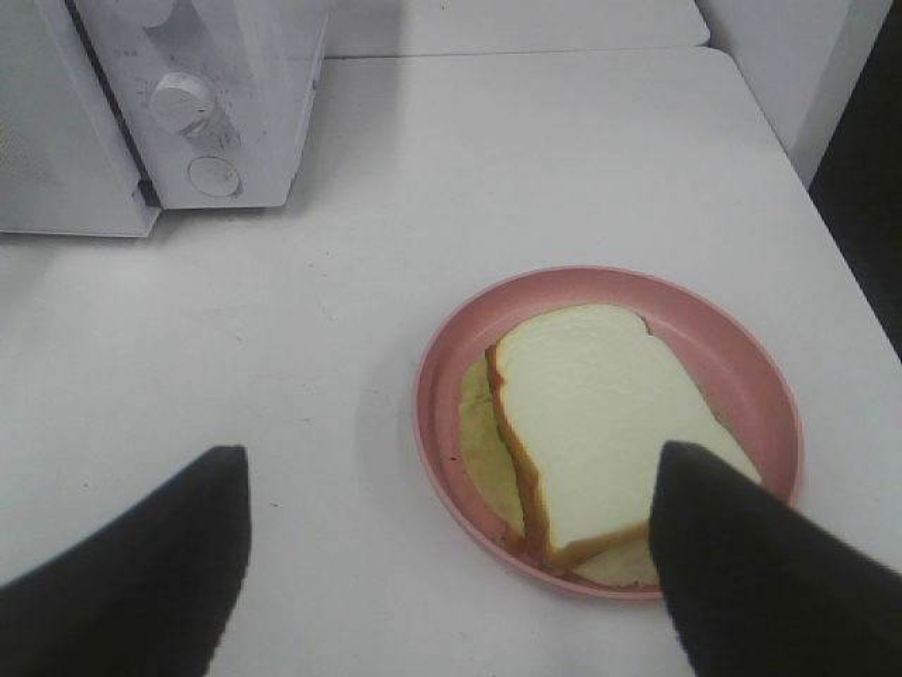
Prompt: left or right of the jaws: the round pink plate at (467, 354)
Response: The round pink plate at (467, 354)? right.

Prompt: Along the line the hand is pointing, how far ahead of the fingertips does the sandwich at (605, 423) lie, in metres?
Response: 0.208 metres more.

Prompt: how far till the fingertips are even with the round pink plate at (467, 354)
Report lengths in metres.
Response: 0.295 metres from the fingertips.

Prompt: The sandwich at (605, 423), left or right of the fingertips, and how much, in metres?
Response: It's 0.082 metres right.

